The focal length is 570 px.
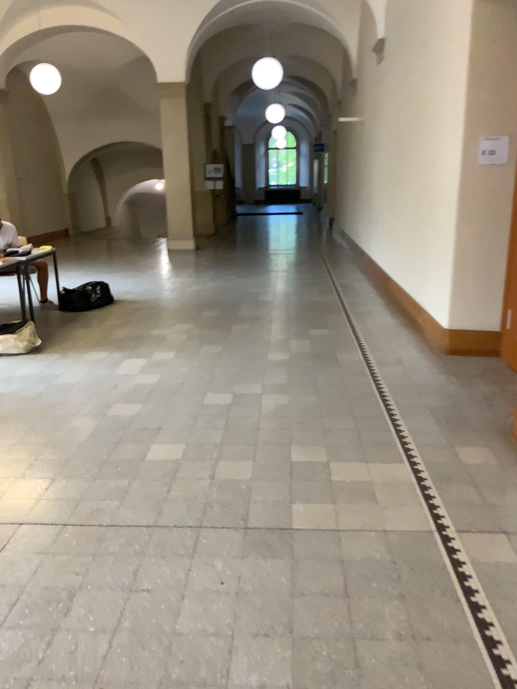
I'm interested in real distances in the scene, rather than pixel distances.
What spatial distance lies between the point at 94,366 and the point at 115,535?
7.67 ft

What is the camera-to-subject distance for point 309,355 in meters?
4.76

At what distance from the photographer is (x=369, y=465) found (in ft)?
9.79

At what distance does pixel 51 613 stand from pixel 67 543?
15.8 inches

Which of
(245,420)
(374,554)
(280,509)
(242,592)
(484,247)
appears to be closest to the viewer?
(242,592)

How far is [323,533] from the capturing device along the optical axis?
7.99ft

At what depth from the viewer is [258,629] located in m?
1.92

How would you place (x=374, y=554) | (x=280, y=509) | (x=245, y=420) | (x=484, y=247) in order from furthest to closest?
(x=484, y=247) > (x=245, y=420) > (x=280, y=509) > (x=374, y=554)

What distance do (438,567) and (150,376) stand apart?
8.79 ft

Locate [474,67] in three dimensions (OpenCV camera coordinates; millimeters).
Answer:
(1613, -2009, 4242)

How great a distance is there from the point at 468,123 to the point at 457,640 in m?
3.74

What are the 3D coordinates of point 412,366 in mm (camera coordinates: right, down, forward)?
(1207, 228, 4449)

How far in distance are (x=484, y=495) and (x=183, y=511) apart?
1.42 m

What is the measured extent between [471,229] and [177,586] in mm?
3611

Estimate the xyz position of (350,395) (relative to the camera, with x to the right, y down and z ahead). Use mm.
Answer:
(637, 404, 3914)

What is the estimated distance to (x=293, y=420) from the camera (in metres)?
3.56

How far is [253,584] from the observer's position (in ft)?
7.00

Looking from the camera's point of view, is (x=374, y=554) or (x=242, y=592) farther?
(x=374, y=554)

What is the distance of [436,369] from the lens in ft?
14.5

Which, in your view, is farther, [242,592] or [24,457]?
[24,457]

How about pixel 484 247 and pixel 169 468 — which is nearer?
pixel 169 468

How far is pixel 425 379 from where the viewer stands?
13.7 feet

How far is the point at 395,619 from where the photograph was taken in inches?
77.0
